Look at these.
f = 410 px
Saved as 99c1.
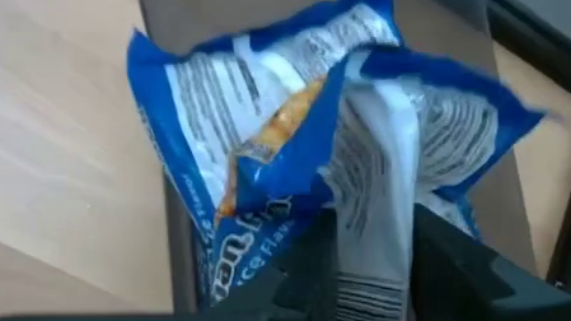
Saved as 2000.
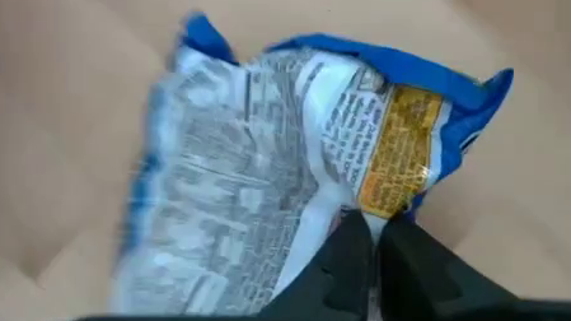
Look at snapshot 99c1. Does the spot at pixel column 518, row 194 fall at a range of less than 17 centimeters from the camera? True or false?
false
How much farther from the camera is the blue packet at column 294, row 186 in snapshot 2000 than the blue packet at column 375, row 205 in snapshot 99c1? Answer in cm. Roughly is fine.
4 centimeters
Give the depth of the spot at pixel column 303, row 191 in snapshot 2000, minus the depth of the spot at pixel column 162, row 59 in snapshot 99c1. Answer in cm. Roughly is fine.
-3 centimeters
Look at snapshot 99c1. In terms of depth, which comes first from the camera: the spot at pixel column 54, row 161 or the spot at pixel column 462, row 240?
the spot at pixel column 462, row 240
